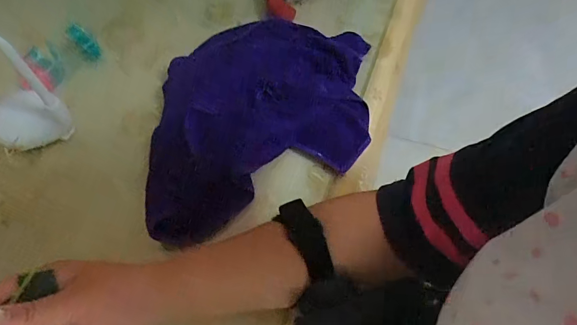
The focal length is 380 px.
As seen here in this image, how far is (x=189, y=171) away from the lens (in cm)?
38.8

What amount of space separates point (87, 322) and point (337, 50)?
1.218 feet

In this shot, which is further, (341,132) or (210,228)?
(341,132)

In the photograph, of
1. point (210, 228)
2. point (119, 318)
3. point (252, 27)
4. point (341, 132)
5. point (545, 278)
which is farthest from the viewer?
point (252, 27)

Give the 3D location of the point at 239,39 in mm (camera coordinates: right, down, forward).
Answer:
(-58, -147, 451)

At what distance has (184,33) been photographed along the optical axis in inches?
22.37

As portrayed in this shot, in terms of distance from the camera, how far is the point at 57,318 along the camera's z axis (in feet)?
0.768

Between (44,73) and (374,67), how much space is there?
40.0cm

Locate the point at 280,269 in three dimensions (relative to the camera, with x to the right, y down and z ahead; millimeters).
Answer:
(-6, 82, 291)

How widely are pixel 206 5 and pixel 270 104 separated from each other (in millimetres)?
242

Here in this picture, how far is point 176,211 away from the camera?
374mm

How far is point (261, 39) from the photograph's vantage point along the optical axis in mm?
443

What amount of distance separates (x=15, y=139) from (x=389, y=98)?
42.1 centimetres

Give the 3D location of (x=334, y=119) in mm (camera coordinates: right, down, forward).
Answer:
(51, -48, 418)

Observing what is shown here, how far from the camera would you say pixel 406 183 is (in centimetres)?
33.3

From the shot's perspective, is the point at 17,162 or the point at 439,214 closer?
the point at 439,214

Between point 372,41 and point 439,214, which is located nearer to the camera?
point 439,214

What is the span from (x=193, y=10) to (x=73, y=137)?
0.253 meters

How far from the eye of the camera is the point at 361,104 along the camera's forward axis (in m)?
0.437

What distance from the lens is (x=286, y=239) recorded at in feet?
0.989

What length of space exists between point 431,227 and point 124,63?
41.9 cm

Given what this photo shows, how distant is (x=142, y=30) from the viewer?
19.46 inches

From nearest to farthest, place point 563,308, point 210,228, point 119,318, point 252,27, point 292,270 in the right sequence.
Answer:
point 563,308, point 119,318, point 292,270, point 210,228, point 252,27
